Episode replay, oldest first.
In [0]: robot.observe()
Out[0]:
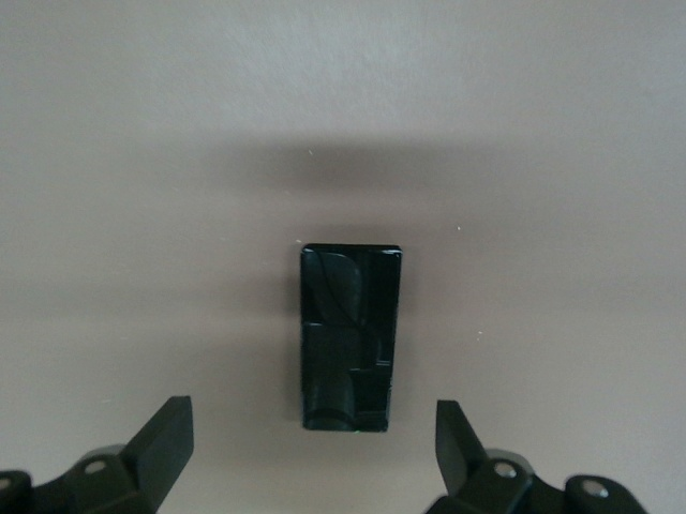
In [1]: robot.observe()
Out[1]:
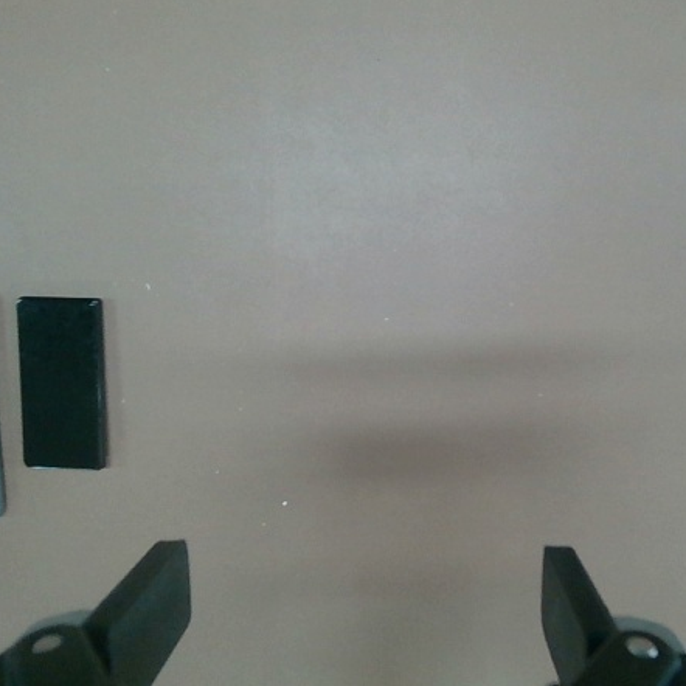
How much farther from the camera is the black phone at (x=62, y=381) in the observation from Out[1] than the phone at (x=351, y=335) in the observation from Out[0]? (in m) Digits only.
0.228
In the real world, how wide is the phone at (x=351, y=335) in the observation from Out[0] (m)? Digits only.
0.069
